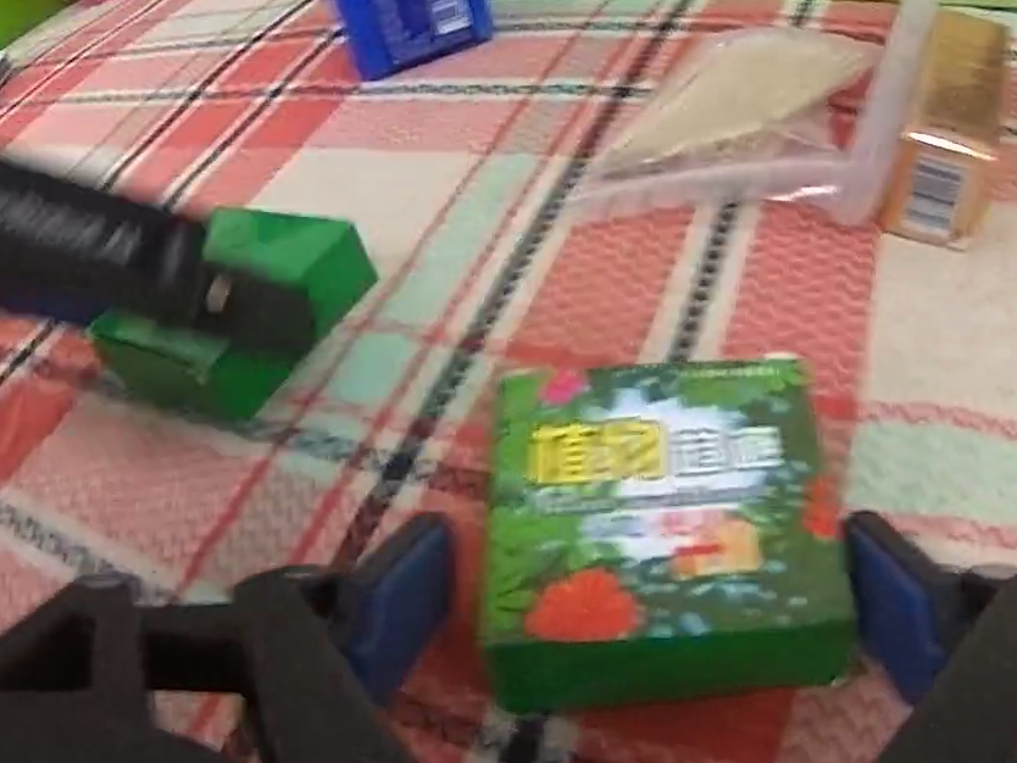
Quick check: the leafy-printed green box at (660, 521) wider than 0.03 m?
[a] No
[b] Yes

b

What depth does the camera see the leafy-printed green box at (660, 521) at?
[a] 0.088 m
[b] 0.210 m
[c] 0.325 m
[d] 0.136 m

d

